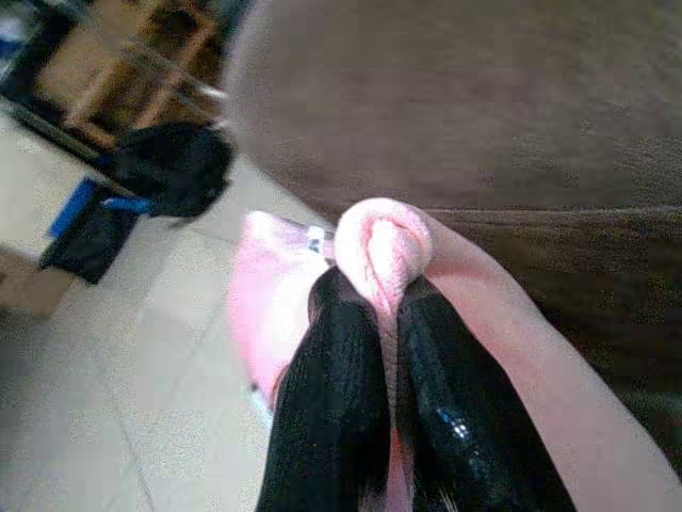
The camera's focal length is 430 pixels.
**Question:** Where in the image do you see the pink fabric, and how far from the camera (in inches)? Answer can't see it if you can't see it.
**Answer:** (384, 240), 3 inches

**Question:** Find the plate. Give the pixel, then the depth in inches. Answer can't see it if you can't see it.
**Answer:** can't see it

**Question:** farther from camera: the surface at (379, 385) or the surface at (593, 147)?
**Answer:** surface at (593, 147)

